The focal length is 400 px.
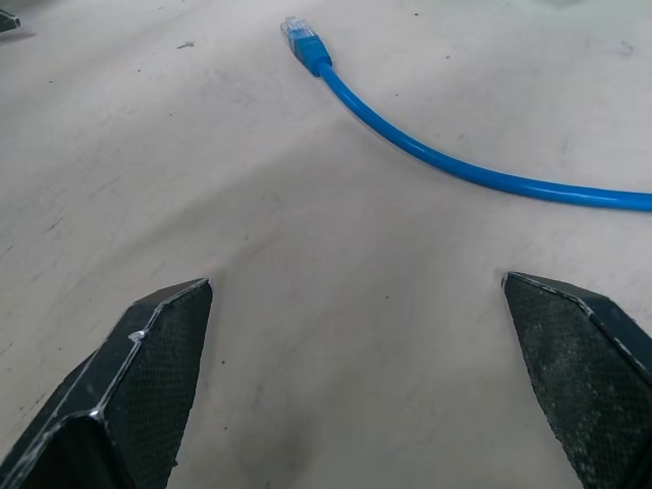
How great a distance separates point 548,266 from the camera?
0.102 meters

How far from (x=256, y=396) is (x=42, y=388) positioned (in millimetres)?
54

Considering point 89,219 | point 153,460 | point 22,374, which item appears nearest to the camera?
point 153,460

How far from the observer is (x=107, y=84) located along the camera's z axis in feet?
0.600

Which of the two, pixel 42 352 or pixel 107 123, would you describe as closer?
pixel 42 352

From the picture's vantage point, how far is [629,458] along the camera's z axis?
0.202ft

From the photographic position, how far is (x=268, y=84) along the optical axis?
16.4 cm

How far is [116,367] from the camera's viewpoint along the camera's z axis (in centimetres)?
6.2

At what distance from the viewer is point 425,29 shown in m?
0.173

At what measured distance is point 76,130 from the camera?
0.164 meters

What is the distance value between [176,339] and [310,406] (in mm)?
33

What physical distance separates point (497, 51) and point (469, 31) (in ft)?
0.063

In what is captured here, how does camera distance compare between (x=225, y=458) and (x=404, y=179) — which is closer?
(x=225, y=458)

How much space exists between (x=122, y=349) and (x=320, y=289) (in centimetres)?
5.2

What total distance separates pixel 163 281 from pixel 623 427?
0.106m

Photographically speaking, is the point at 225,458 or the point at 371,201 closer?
the point at 225,458

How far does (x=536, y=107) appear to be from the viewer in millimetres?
135

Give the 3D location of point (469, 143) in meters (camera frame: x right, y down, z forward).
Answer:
(0.048, -0.033, 0.129)

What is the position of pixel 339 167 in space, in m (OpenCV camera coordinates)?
(0.006, -0.025, 0.130)

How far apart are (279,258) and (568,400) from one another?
7.4cm

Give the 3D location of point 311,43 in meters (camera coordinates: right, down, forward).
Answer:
(-0.004, -0.083, 0.164)

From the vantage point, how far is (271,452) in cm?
8.5

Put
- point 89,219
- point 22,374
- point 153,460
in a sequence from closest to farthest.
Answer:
point 153,460, point 22,374, point 89,219
